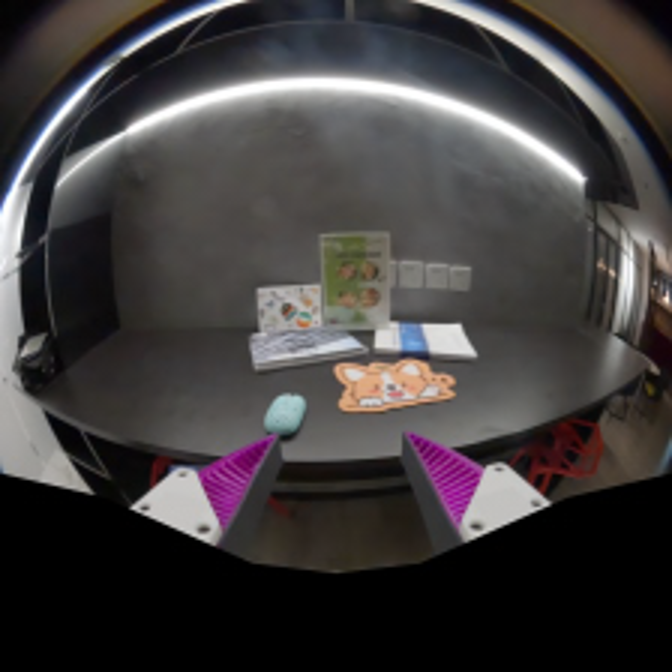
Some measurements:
the spot at pixel (367, 523) range from camera (cm):
106.3
the spot at pixel (382, 376) depth (cm):
60.0
closer to camera (the orange patterned mouse mat located at (391, 382) vs the upright green-and-white card located at (355, 280)):
orange patterned mouse mat
